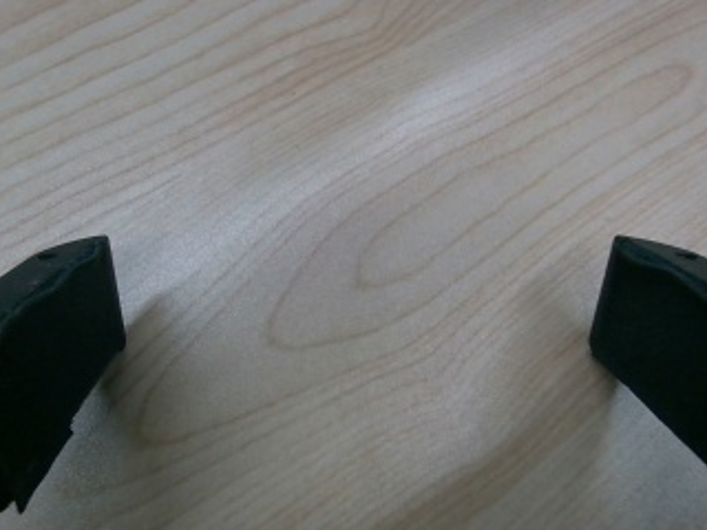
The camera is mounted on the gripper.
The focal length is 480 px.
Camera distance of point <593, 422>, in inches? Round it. About 4 inches.
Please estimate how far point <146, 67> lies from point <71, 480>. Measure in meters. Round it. About 0.10 meters.
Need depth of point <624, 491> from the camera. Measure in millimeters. About 92 millimeters.
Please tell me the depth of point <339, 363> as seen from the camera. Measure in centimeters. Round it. About 10 centimeters.
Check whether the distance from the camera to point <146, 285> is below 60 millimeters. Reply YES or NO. NO.
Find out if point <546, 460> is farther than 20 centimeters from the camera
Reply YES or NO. NO.
